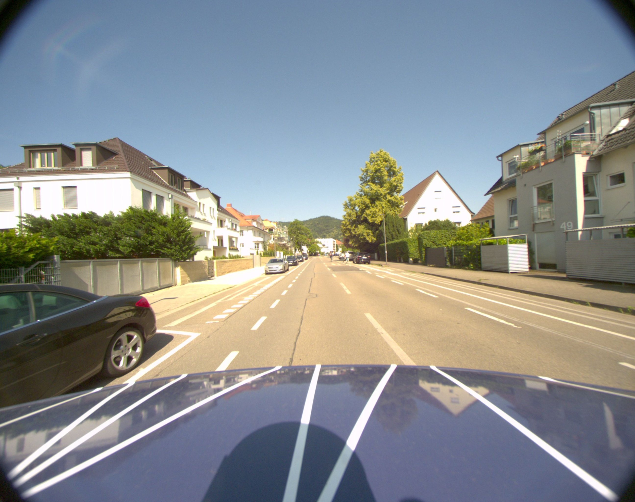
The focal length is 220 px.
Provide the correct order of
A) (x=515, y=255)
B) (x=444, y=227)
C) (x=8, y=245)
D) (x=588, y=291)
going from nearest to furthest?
(x=8, y=245)
(x=588, y=291)
(x=515, y=255)
(x=444, y=227)

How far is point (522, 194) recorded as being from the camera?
14.7 meters

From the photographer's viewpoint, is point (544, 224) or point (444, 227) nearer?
point (544, 224)

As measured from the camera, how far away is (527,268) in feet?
39.0

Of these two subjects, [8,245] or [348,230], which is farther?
[348,230]

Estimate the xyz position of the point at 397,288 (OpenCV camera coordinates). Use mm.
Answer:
(3668, 1625, 10321)

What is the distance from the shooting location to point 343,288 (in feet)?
35.2

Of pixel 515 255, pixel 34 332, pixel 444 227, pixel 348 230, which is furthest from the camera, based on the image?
pixel 348 230

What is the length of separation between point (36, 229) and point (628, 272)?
25431mm

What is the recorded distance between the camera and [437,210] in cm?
3951

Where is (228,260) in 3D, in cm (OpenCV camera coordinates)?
(-791, 65, 1952)

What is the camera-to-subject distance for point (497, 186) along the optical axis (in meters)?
18.7

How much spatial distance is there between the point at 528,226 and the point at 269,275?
1860 cm

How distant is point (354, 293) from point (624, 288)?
9.07 metres

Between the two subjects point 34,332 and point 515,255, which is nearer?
point 34,332

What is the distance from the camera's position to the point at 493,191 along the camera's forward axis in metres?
18.9

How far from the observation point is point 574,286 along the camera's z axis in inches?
343

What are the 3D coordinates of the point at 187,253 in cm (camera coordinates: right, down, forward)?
(-742, 1, 1259)

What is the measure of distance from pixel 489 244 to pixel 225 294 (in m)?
16.0

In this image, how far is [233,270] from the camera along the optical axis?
2068cm

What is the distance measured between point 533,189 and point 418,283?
10028mm

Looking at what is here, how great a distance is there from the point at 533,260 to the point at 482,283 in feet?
21.4

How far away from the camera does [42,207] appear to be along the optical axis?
650 inches
